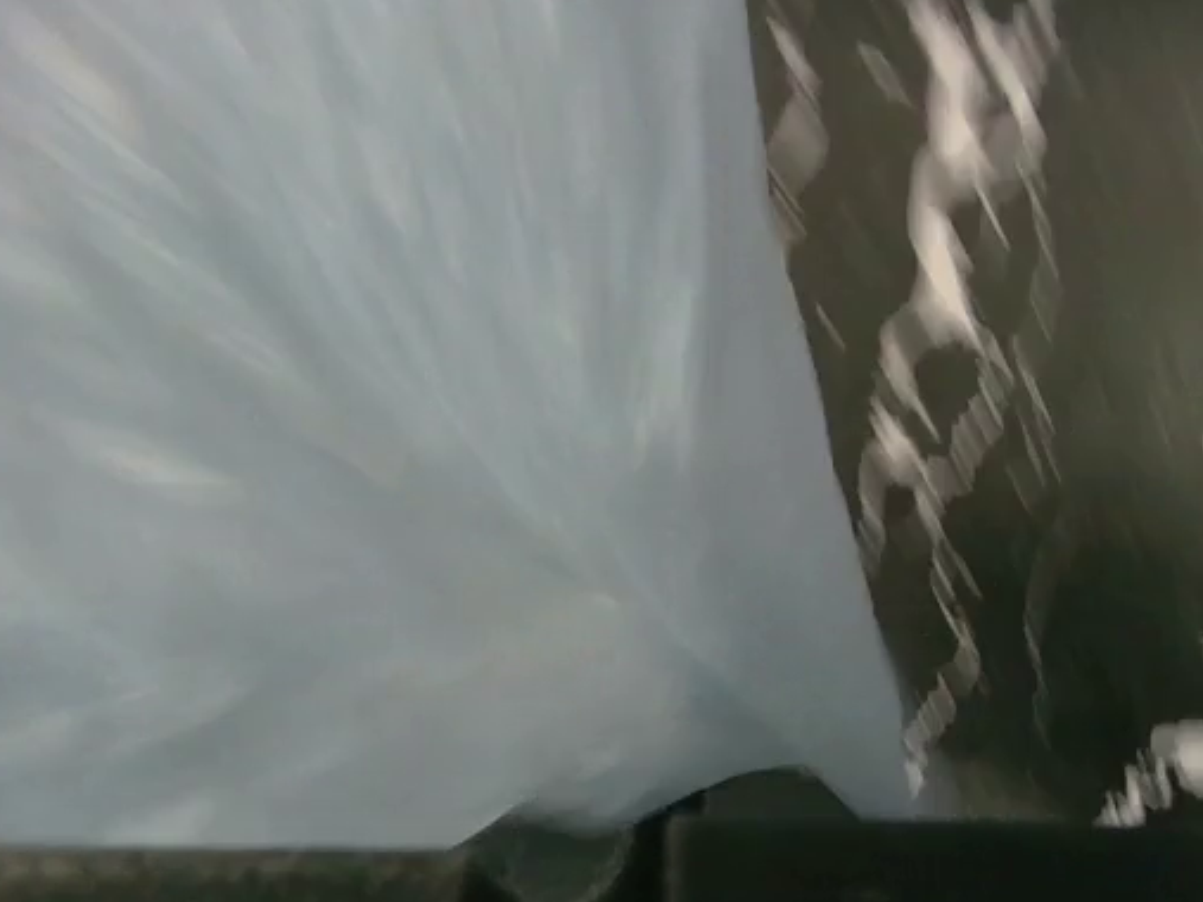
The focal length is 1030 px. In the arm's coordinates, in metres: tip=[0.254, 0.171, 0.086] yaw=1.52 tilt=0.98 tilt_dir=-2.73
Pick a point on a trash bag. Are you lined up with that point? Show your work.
Trash bag: at (297, 525)
Where the gripper would land if lowered vertically: (897, 635)
Gap right in the picture ≈ -0.125 m
Gap up in the picture ≈ 0.023 m
Picture right, in the arm's axes = (cos(yaw), sin(yaw)) = (cos(1.52), sin(1.52)) = (0.051, 0.999)
Picture up, in the arm's axes = (-sin(yaw), cos(yaw)) = (-0.999, 0.051)
Move = gap right × picture right + gap up × picture up = -0.125 × (0.051, 0.999) + 0.023 × (-0.999, 0.051) = (-0.029, -0.124) m
Goal = tip + move = (0.254, 0.171) + (-0.029, -0.124) = (0.225, 0.047) m
Length of the move = √((-0.029)² + (-0.124)²) = 0.127 m
Lined up (within 0.02 m)? 0.127 ≥ 0.02, so no
